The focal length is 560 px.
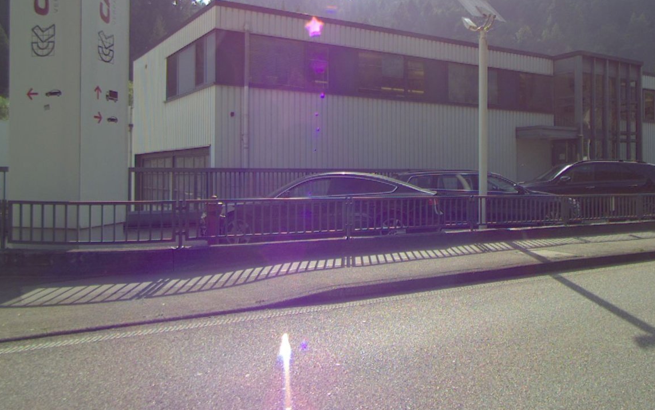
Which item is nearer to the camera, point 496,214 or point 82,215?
point 82,215

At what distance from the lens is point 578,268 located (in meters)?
8.10

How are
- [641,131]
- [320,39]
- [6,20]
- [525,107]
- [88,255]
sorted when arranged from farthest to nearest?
[641,131] > [525,107] > [320,39] > [6,20] > [88,255]

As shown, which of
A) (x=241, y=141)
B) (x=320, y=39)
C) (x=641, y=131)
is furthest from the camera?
(x=641, y=131)

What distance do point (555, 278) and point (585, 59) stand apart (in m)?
19.5

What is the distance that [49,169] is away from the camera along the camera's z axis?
7728 mm

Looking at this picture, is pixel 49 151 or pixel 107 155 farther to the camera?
pixel 107 155

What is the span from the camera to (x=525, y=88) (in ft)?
83.2

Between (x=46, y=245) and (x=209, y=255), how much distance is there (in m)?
2.17

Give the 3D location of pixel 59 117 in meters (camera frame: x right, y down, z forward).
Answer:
(-3.69, -1.16, 7.62)

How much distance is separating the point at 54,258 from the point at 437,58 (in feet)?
55.4

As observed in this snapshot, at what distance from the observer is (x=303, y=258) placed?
7779 mm

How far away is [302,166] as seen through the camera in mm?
17588

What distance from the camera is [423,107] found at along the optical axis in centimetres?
2073

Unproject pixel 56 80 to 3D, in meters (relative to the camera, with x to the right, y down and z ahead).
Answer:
(-3.76, -1.66, 7.62)

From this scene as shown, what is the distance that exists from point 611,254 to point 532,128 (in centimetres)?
1434

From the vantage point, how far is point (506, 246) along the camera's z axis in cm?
905

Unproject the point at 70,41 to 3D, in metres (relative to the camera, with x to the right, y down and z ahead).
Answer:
(-3.55, -2.16, 7.53)

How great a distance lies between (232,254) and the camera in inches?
304

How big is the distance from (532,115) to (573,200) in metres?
12.9

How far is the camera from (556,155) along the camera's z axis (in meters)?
24.8

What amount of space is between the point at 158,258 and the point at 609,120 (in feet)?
83.0

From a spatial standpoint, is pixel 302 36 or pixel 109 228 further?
pixel 302 36
